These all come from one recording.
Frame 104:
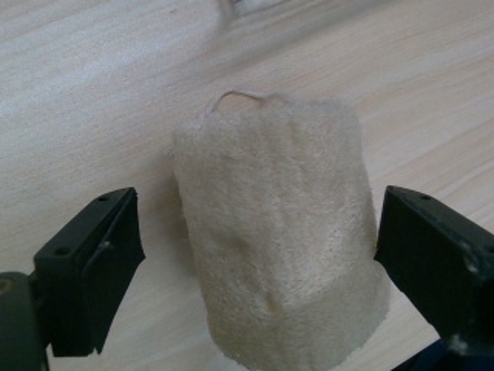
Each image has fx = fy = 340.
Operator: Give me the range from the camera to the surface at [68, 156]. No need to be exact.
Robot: 12 centimetres
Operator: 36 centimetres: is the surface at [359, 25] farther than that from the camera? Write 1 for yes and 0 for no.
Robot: 0
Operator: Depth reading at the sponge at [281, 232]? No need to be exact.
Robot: 9 centimetres
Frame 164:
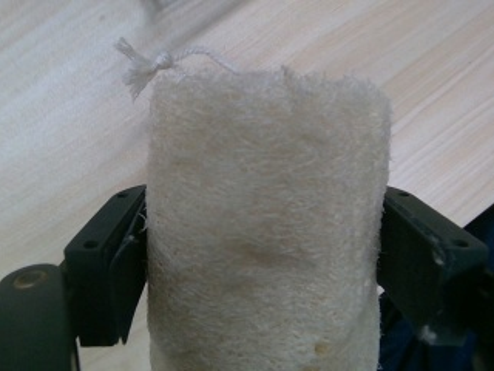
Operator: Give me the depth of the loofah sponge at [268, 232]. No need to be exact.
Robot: 7 centimetres
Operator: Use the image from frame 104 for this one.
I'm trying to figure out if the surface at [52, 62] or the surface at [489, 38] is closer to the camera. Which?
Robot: the surface at [52, 62]
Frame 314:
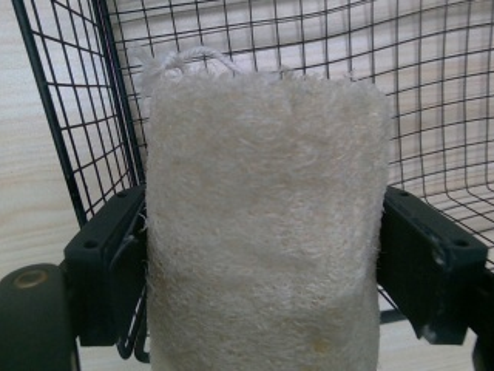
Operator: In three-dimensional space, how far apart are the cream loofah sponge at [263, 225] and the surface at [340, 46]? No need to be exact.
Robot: 14 centimetres
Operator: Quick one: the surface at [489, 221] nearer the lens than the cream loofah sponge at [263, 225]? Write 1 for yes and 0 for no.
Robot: 0
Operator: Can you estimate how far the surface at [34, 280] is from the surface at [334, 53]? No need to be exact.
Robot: 17 centimetres
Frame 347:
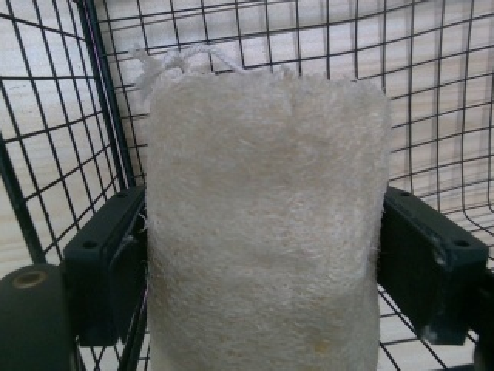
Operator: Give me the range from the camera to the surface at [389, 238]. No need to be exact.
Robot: 9 centimetres
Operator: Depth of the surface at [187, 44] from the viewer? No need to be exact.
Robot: 14 centimetres
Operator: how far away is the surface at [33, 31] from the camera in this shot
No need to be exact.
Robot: 13 centimetres
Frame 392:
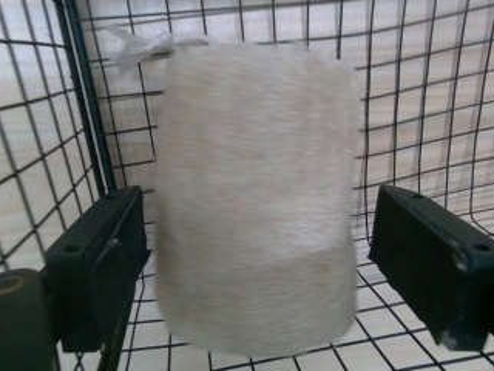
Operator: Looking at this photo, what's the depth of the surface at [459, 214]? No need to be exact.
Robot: 17 centimetres
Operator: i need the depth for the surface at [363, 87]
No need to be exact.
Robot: 14 centimetres
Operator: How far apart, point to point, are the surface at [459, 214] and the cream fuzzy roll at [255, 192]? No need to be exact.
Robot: 14 centimetres
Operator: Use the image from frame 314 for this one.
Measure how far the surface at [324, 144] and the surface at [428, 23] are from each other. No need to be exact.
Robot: 16 centimetres
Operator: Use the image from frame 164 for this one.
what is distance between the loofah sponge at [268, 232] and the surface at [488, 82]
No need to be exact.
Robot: 21 centimetres
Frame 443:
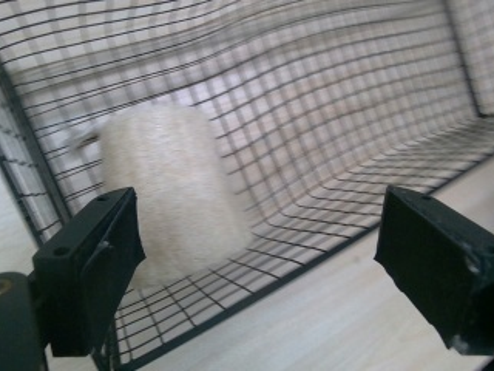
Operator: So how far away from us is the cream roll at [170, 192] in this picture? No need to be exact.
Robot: 14 centimetres
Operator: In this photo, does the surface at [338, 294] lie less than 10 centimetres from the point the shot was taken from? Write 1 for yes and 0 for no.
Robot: 0
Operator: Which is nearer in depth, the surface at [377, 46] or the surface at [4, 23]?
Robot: the surface at [4, 23]
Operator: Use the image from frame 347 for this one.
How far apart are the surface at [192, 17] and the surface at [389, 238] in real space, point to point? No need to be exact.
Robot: 11 centimetres
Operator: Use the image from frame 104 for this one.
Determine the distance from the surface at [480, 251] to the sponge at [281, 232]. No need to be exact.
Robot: 4 centimetres
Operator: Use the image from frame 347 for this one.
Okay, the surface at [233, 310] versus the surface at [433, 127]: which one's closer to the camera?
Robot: the surface at [233, 310]
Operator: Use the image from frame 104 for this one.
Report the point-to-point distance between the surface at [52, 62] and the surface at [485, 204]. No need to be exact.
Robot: 23 centimetres
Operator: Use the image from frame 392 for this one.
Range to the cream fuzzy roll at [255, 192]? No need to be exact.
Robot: 7 centimetres
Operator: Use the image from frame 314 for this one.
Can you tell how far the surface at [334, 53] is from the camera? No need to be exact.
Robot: 18 centimetres
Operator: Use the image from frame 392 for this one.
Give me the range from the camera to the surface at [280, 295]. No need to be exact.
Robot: 8 centimetres
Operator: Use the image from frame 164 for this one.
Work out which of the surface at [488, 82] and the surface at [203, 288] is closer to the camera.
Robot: the surface at [203, 288]
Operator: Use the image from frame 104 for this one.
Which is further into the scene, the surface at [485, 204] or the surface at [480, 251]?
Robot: the surface at [485, 204]
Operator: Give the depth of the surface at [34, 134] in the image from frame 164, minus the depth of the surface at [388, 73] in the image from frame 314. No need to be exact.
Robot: -4 centimetres
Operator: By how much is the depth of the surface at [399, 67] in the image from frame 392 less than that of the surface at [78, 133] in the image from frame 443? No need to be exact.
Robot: 4 centimetres
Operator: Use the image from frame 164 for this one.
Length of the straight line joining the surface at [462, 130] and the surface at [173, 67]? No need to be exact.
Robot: 17 centimetres
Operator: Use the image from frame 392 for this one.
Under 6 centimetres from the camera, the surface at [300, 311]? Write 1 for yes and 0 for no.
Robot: 0
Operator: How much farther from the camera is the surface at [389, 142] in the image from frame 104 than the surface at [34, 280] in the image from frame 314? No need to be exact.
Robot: 11 centimetres
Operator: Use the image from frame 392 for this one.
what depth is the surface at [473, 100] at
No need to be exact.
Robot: 15 centimetres
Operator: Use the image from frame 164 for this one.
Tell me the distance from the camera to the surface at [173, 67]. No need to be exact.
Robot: 16 centimetres
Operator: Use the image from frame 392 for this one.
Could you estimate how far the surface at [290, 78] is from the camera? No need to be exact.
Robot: 7 centimetres
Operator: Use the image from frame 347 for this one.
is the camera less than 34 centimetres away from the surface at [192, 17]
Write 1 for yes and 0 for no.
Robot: 1
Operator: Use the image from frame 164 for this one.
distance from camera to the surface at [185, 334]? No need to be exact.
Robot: 8 centimetres
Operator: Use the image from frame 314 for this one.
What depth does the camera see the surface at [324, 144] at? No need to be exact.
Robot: 7 centimetres
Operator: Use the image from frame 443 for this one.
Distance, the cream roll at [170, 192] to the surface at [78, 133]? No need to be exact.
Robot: 8 centimetres
